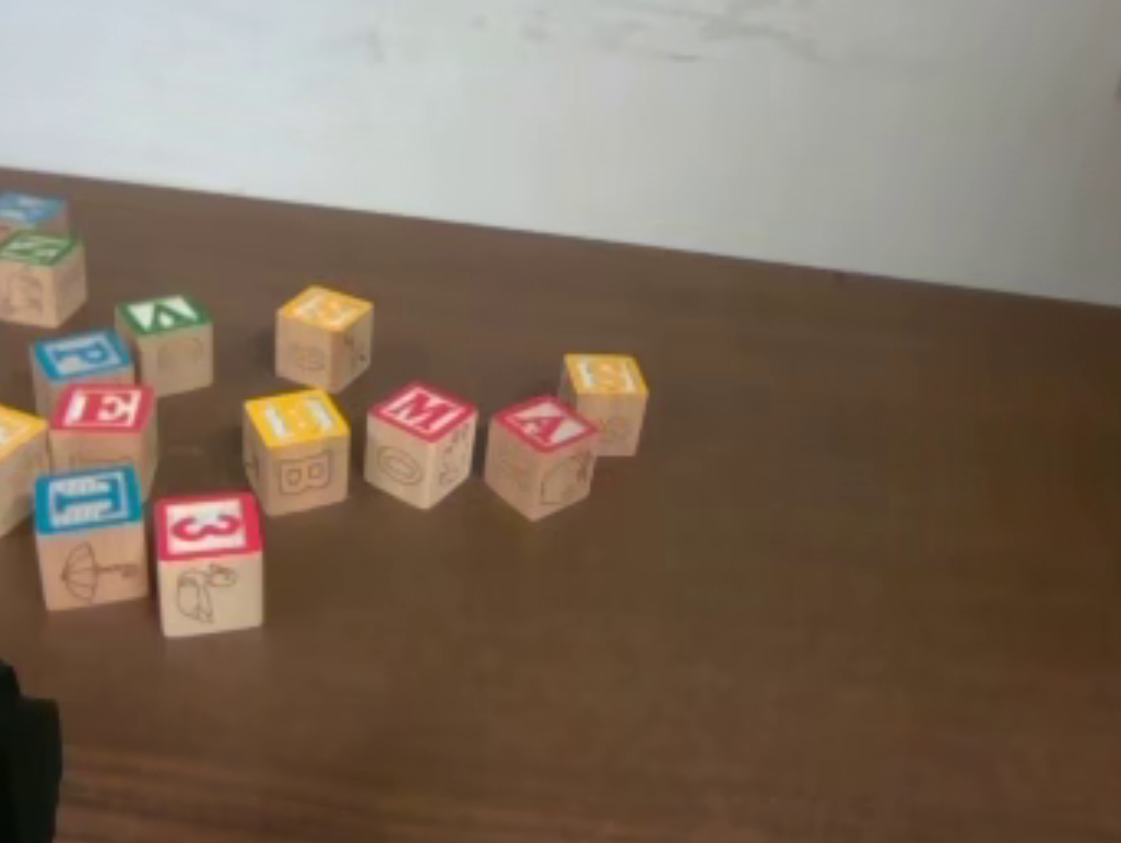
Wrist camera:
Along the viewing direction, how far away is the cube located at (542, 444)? 0.39 m.
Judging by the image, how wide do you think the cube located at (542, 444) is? 0.04 m.
